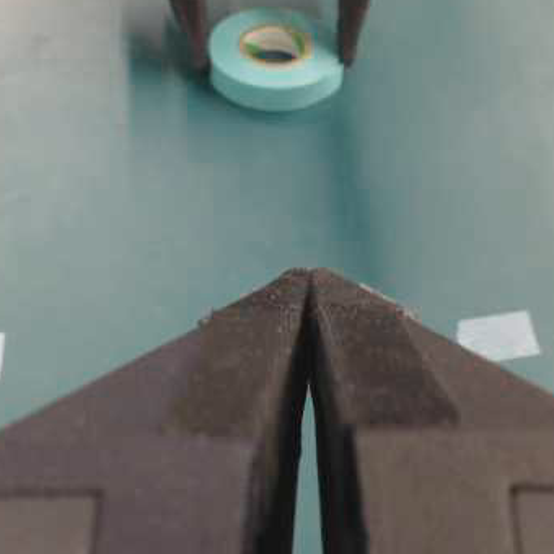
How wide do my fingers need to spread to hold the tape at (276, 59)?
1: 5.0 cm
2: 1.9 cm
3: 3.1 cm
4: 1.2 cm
1
